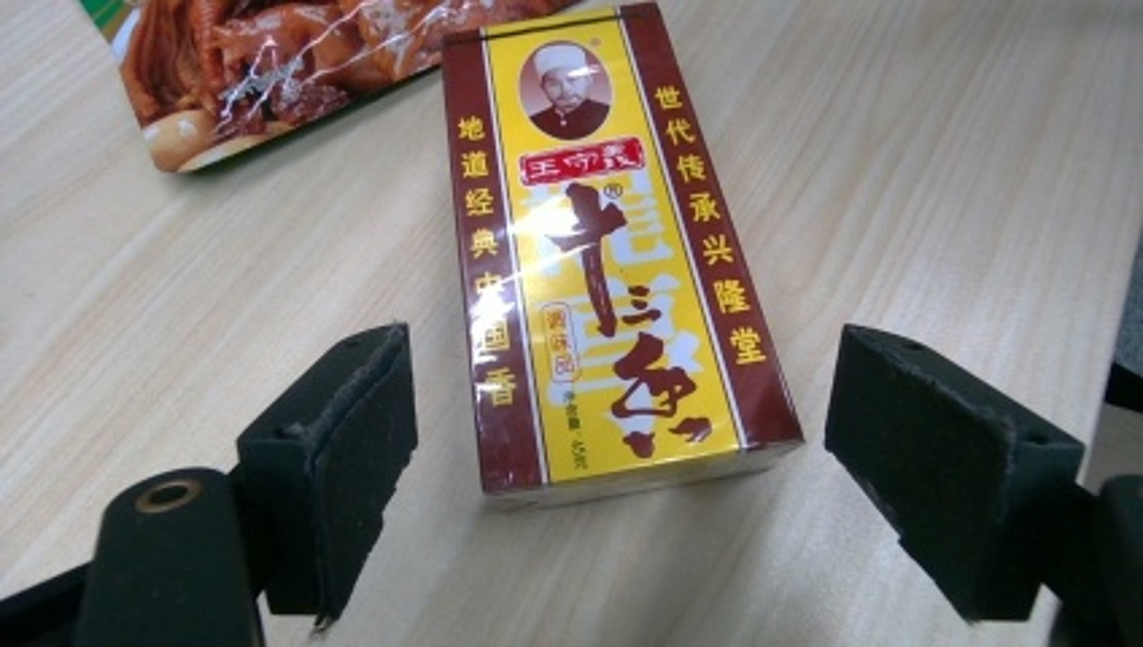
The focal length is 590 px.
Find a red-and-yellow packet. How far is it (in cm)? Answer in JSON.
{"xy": [632, 397], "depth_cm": 10.8}
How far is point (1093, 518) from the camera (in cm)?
6.1
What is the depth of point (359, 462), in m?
0.076
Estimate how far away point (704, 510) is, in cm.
12.2
